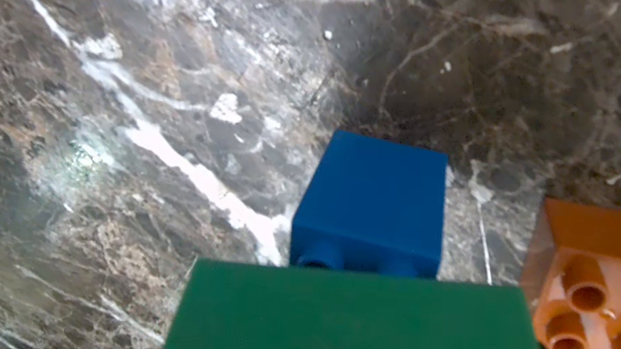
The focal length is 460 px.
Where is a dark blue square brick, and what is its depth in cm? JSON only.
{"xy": [370, 202], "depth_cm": 10.4}
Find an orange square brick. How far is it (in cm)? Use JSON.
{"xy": [609, 269], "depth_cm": 10.6}
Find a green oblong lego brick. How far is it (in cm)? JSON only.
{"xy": [353, 341], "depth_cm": 7.8}
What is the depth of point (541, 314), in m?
0.12
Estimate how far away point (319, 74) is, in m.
0.12
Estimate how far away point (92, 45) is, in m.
0.13
